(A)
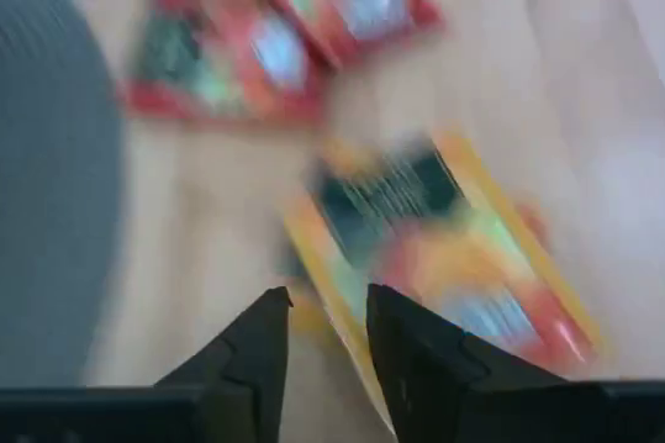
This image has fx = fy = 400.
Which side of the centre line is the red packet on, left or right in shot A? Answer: left
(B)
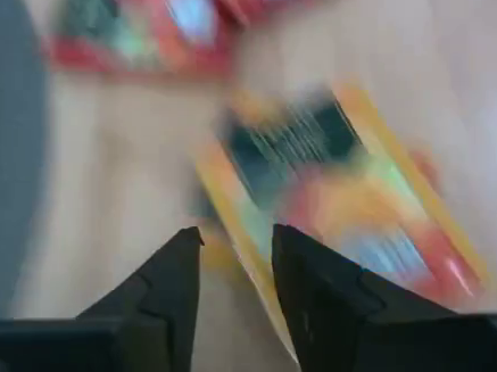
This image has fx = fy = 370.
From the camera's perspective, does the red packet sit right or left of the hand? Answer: left
